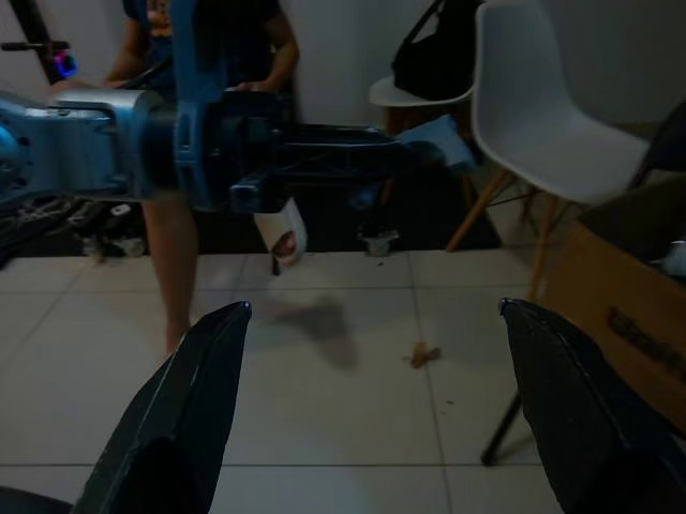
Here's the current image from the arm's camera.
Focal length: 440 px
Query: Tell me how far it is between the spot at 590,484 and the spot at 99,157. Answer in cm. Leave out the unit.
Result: 23.1
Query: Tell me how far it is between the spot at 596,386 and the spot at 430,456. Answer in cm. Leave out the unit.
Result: 94.4
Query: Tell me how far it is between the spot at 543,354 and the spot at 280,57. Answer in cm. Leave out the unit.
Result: 134.9
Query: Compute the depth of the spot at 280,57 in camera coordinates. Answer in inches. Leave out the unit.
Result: 50.4
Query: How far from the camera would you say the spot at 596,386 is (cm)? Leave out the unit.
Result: 7.3
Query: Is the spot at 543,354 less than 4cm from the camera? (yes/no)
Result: no
